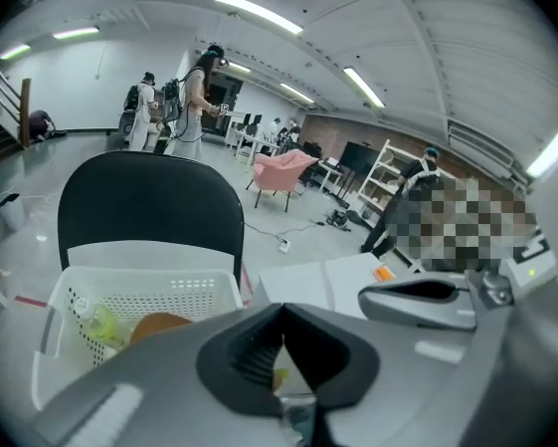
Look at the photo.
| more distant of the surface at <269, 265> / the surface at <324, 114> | The surface at <324, 114>. |
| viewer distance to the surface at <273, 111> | 15.8 ft. |
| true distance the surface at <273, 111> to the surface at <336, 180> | 11.4 ft. |
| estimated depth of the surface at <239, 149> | 12.2 ft. |
